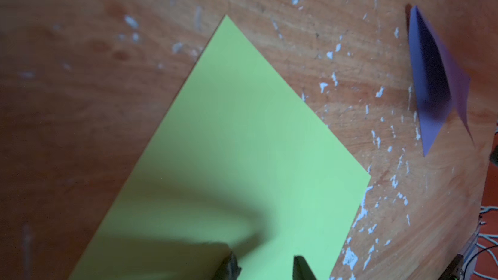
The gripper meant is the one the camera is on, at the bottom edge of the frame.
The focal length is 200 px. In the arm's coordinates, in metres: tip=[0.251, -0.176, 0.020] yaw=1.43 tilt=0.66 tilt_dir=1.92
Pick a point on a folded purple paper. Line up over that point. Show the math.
Folded purple paper: pixel (430, 80)
Going straight down, the gripper lands at: (250, 256)
Offset right in the image: about 0.206 m
Offset up in the image: about 0.095 m
Image right, in the arm's axes = (cos(yaw), sin(yaw)) = (cos(1.43), sin(1.43)) = (0.140, 0.990)
Image up, in the arm's axes = (-sin(yaw), cos(yaw)) = (-0.990, 0.140)
Move = offset right * image right + offset up * image up = 0.206 * (0.140, 0.990) + 0.095 * (-0.990, 0.140) = (-0.065, 0.217) m
Target = tip + move = (0.251, -0.176) + (-0.065, 0.217) = (0.186, 0.041) m
Distance to move = sqrt((-0.065)^2 + 0.217^2) = 0.227 m
Lined up already (within 0.02 m)? 0.227 >= 0.02, so no
